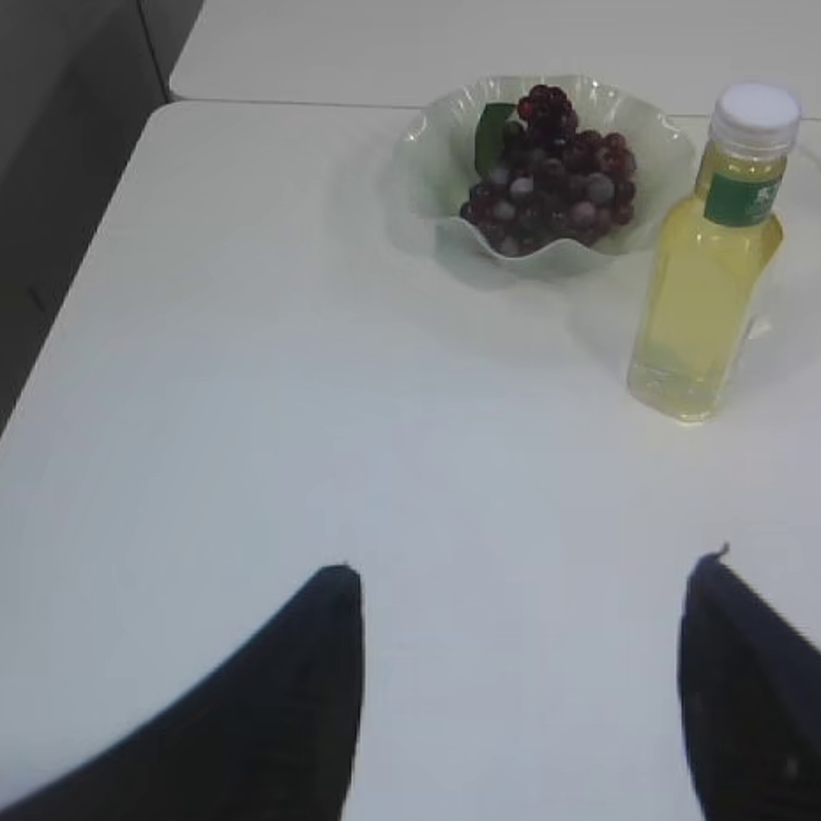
Input: Before grasping the bottle near (723,233), should you move the gripper right?
Output: Yes
Input: What is the projected distance from the fingertips to the bottle near (723,233) along the approach direction?
Output: The bottle near (723,233) is 0.339 metres ahead.
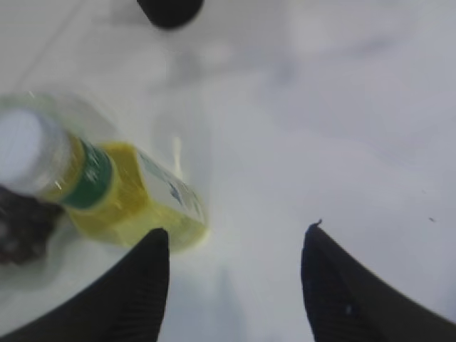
Input: Before grasping the bottle near (117,195), should you move the gripper right?
Output: No
Input: What is the projected distance from the fingertips to the bottle near (117,195) along the approach direction?
Output: The bottle near (117,195) is 0.101 metres ahead.
